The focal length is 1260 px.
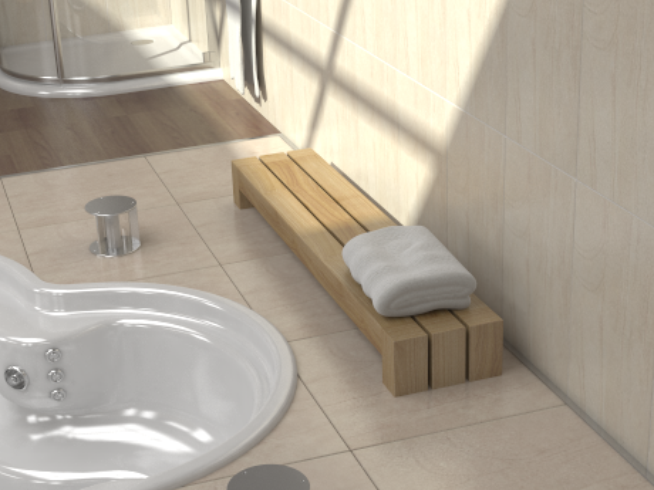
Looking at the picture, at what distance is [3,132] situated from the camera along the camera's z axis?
15.2 feet

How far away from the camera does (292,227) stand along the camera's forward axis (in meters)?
3.35

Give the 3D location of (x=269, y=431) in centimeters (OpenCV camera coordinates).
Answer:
(-12, 39, 268)

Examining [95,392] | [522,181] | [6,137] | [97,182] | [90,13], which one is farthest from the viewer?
[90,13]

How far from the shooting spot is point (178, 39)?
509 centimetres

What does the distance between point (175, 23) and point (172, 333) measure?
2133 millimetres

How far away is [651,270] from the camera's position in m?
2.39

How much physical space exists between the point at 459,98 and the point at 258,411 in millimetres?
886

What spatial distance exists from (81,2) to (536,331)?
2.75 m

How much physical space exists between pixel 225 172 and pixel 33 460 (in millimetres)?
1255

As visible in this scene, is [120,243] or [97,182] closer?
[120,243]

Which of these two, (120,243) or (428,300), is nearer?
(428,300)

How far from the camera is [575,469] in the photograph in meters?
2.54

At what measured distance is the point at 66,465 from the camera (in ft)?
10.8

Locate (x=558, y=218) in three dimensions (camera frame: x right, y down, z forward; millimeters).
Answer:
(480, -57, 2687)

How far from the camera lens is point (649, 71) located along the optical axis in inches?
89.7

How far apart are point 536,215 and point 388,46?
2.76 feet

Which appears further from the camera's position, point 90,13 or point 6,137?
point 90,13

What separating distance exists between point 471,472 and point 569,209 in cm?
57

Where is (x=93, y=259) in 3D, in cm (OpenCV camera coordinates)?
(-66, 4, 354)

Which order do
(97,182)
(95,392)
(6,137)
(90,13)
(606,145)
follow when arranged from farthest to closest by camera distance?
(90,13) → (6,137) → (97,182) → (95,392) → (606,145)

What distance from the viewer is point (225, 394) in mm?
3209

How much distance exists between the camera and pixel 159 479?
2496mm
